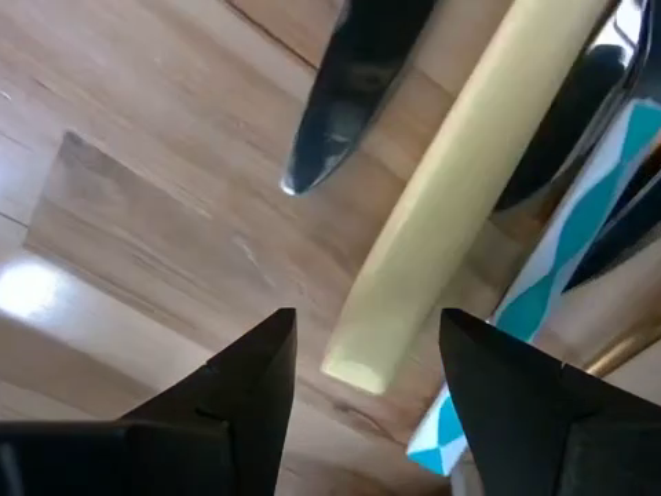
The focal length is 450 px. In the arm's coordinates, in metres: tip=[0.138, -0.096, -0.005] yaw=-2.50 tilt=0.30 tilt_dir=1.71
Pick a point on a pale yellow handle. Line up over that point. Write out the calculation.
Pale yellow handle: at (455, 193)
Where the gripper would land: (374, 324)
Gap right in the image ≈ 0.015 m
Gap up in the image ≈ 0.035 m
Image right, in the arm's axes = (cos(yaw), sin(yaw)) = (cos(-2.50), sin(-2.50)) = (-0.801, -0.598)
Image up, in the arm's axes = (-sin(yaw), cos(yaw)) = (0.598, -0.801)
Move = gap right × image right + gap up × image up = 0.015 × (-0.801, -0.598) + 0.035 × (0.598, -0.801) = (0.009, -0.037) m
Goal = tip + move = (0.138, -0.096) + (0.009, -0.037) = (0.147, -0.133) m
Length of the move = √(0.009² + (-0.037)²) = 0.038 m
Lined up before moving (within 0.02 m)? 0.038 ≥ 0.02, so no
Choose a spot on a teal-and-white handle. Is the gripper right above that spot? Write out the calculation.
Teal-and-white handle: at (551, 276)
Where the gripper would land: (374, 324)
Gap right in the image ≈ 0.042 m
Gap up in the image ≈ 0.012 m
Image right, in the arm's axes = (cos(yaw), sin(yaw)) = (cos(-2.50), sin(-2.50)) = (-0.801, -0.598)
Image up, in the arm's axes = (-sin(yaw), cos(yaw)) = (0.598, -0.801)
Move = gap right × image right + gap up × image up = 0.042 × (-0.801, -0.598) + 0.012 × (0.598, -0.801) = (-0.026, -0.035) m
Goal = tip + move = (0.138, -0.096) + (-0.026, -0.035) = (0.112, -0.131) m
Length of the move = √((-0.026)² + (-0.035)²) = 0.044 m
Lined up (within 0.02 m)? 0.044 ≥ 0.02, so no
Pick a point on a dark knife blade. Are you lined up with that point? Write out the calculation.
Dark knife blade: at (344, 95)
Where the gripper would land: (374, 324)
Gap right in the image ≈ -0.009 m
Gap up in the image ≈ 0.053 m
Image right, in the arm's axes = (cos(yaw), sin(yaw)) = (cos(-2.50), sin(-2.50)) = (-0.801, -0.598)
Image up, in the arm's axes = (-sin(yaw), cos(yaw)) = (0.598, -0.801)
Move = gap right × image right + gap up × image up = -0.009 × (-0.801, -0.598) + 0.053 × (0.598, -0.801) = (0.039, -0.037) m
Goal = tip + move = (0.138, -0.096) + (0.039, -0.037) = (0.177, -0.133) m
Length of the move = √(0.039² + (-0.037)²) = 0.054 m
Lined up (within 0.02 m)? 0.054 ≥ 0.02, so no
